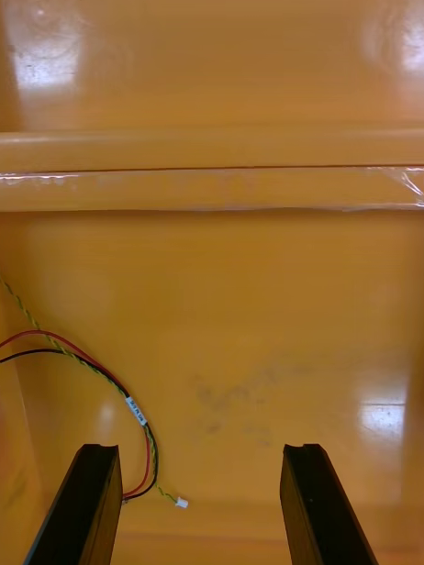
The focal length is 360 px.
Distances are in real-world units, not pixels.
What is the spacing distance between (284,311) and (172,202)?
11.4 cm

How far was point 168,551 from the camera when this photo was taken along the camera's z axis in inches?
11.35

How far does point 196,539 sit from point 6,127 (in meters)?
0.325

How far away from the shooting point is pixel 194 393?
0.810 feet

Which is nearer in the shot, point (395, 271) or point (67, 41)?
point (67, 41)

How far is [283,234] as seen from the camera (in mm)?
212

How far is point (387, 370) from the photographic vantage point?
23.7 centimetres

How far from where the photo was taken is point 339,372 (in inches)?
9.40

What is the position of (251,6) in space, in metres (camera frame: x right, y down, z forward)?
(0.019, -0.136, 0.176)

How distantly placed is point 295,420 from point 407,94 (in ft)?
0.683

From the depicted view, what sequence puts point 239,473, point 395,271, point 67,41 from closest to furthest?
point 67,41
point 395,271
point 239,473

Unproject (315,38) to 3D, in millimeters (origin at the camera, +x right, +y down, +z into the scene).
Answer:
(52, -123, 180)

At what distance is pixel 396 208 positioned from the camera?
0.143 metres

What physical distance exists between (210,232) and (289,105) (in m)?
0.080

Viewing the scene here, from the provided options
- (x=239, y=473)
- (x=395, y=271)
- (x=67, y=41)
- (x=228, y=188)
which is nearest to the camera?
(x=228, y=188)

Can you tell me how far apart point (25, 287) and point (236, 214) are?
140 mm

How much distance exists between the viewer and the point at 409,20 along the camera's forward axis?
17.7cm

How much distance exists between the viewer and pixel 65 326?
0.768ft

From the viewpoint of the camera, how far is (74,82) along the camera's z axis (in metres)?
0.189

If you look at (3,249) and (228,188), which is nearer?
(228,188)

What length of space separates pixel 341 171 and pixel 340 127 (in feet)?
0.054

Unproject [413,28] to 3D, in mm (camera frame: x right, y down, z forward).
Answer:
(99, -125, 178)

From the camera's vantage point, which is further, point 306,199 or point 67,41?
point 67,41
